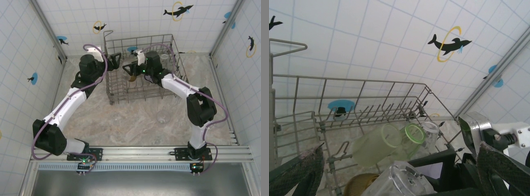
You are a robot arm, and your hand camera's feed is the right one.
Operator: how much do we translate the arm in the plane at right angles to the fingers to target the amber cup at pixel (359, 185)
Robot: left 7.7 cm and down 21.2 cm
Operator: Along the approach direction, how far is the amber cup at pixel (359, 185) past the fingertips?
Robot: 12.3 cm
